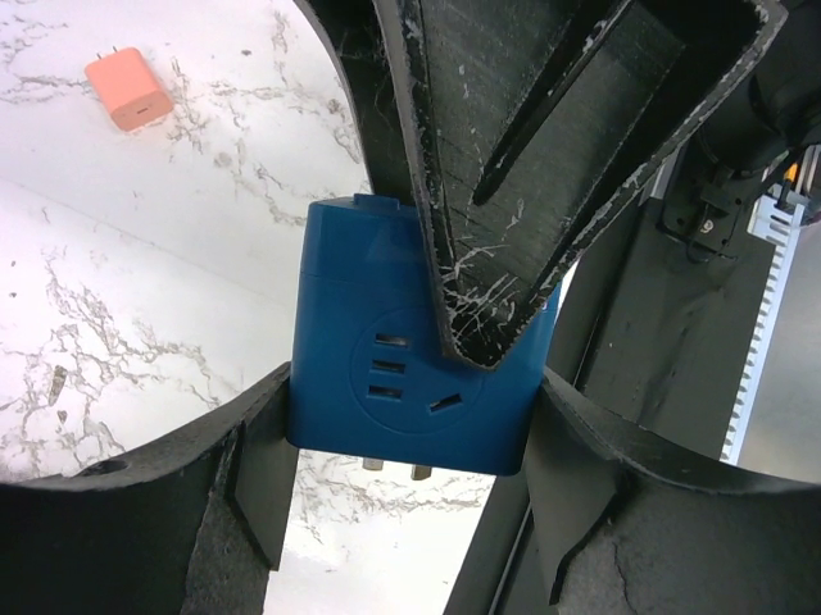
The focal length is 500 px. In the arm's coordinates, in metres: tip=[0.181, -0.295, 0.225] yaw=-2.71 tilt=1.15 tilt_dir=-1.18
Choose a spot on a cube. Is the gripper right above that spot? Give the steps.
Cube: at (385, 372)
Spot straight below the gripper: (412, 371)
Gap right in the image ≈ -0.007 m
Gap up in the image ≈ -0.004 m
Image right, in the arm's axes = (cos(yaw), sin(yaw)) = (cos(-2.71), sin(-2.71)) = (-0.908, -0.418)
Image up, in the arm's axes = (-sin(yaw), cos(yaw)) = (0.418, -0.908)
Move = gap right × image right + gap up × image up = -0.007 × (-0.908, -0.418) + (-0.004) × (0.418, -0.908) = (0.005, 0.007) m
Target = tip + move = (0.181, -0.295) + (0.005, 0.007) = (0.186, -0.288) m
Length of the move = √(0.005² + 0.007²) = 0.009 m
Lined up (within 0.02 m)? 0.009 < 0.02, so yes
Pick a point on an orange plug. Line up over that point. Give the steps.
Orange plug: at (128, 87)
Spot straight below the gripper: (412, 371)
Gap right in the image ≈ -0.191 m
Gap up in the image ≈ 0.226 m
Image right, in the arm's axes = (cos(yaw), sin(yaw)) = (cos(-2.71), sin(-2.71)) = (-0.908, -0.418)
Image up, in the arm's axes = (-sin(yaw), cos(yaw)) = (0.418, -0.908)
Move = gap right × image right + gap up × image up = -0.191 × (-0.908, -0.418) + 0.226 × (0.418, -0.908) = (0.268, -0.125) m
Target = tip + move = (0.181, -0.295) + (0.268, -0.125) = (0.449, -0.420) m
Length of the move = √(0.268² + (-0.125)²) = 0.296 m
Already lined up (within 0.02 m)? 0.296 ≥ 0.02, so no
